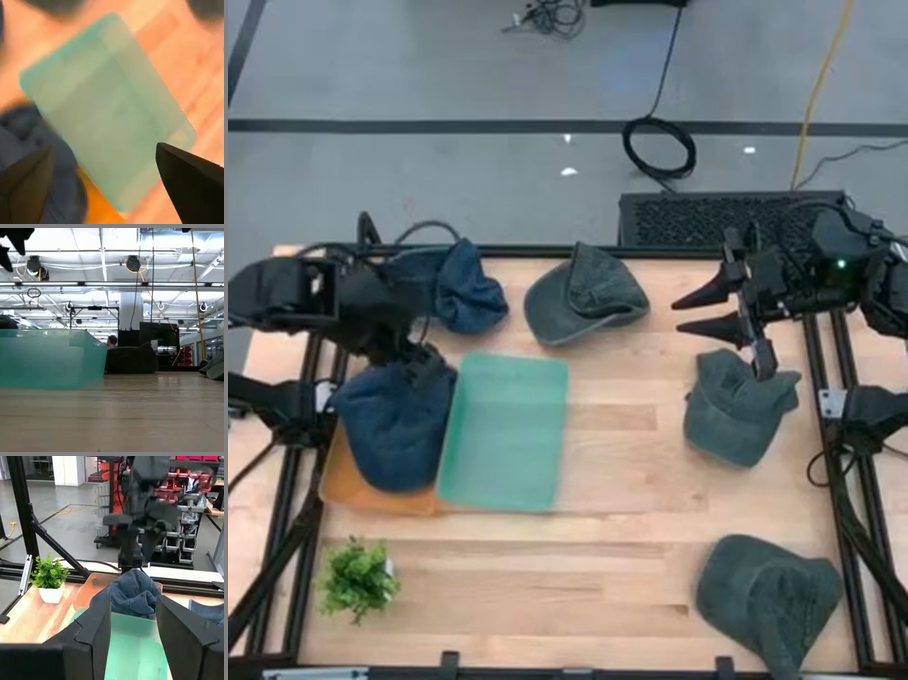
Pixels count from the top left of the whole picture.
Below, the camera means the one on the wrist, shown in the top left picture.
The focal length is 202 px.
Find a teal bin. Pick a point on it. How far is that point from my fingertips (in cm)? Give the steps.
Where the fingertips would meet: at (102, 149), depth: about 11.0 cm
Teal bin: at (107, 106), depth: about 36.7 cm
Ahead = object depth - fingertip depth = 36.7 - 11.0 = 25.7 cm
Right of the fingertips: about 3.3 cm
Down from the fingertips: about -3.4 cm
Distance = sqrt(ahead^2 + right^2 + down^2) = sqrt(25.7^2 + 3.3^2 + (-3.4)^2) = 26.1 cm
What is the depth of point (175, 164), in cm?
8.6
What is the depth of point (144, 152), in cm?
38.7
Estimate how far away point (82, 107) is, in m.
0.354
